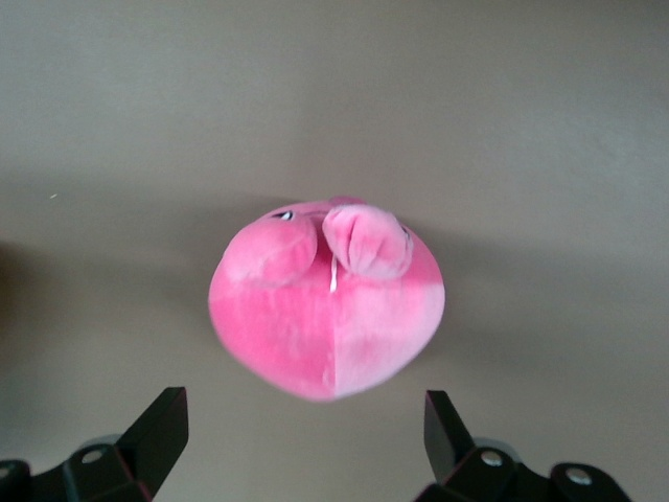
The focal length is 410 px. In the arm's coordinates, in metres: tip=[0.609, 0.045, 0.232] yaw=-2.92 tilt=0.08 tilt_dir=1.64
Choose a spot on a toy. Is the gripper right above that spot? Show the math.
Toy: at (326, 292)
Going straight down, the gripper lands at: (320, 316)
Error right in the picture ≈ 0.005 m
Error up in the picture ≈ 0.016 m
Picture right, in the arm's axes = (cos(yaw), sin(yaw)) = (cos(-2.92), sin(-2.92)) = (-0.976, -0.220)
Picture up, in the arm's axes = (-sin(yaw), cos(yaw)) = (0.220, -0.976)
Move = error right * picture right + error up * picture up = 0.005 * (-0.976, -0.220) + 0.016 * (0.220, -0.976) = (-0.001, -0.017) m
Goal = tip + move = (0.609, 0.045) + (-0.001, -0.017) = (0.608, 0.028) m
Distance to move = sqrt((-0.001)^2 + (-0.017)^2) = 0.017 m
Lined up (within 0.02 m)? 0.017 < 0.02, so yes
